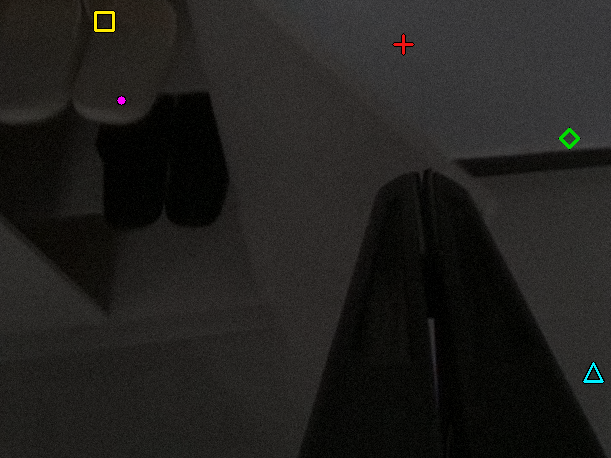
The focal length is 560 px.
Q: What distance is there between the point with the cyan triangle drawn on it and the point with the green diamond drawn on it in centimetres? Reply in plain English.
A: The direct distance between the point with the cyan triangle drawn on it and the point with the green diamond drawn on it works out to 51.1 cm.
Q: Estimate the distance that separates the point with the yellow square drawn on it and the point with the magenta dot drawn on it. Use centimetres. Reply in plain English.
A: Between the point with the yellow square drawn on it and the point with the magenta dot drawn on it, the distance is 9.3 cm.
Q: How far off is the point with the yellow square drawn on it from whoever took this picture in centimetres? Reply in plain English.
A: From the viewpoint of this photo, the point with the yellow square drawn on it is 61.1 cm away.
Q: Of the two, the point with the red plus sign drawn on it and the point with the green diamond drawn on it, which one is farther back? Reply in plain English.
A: Seen from the camera, of the point with the red plus sign drawn on it and the point with the green diamond drawn on it the further one is the point with the green diamond drawn on it.
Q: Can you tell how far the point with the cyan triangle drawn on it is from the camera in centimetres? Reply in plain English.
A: The photo places the point with the cyan triangle drawn on it at a depth of 107.7 cm.
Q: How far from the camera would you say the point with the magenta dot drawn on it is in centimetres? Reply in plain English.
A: The point with the magenta dot drawn on it sits 59.2 cm from the camera.
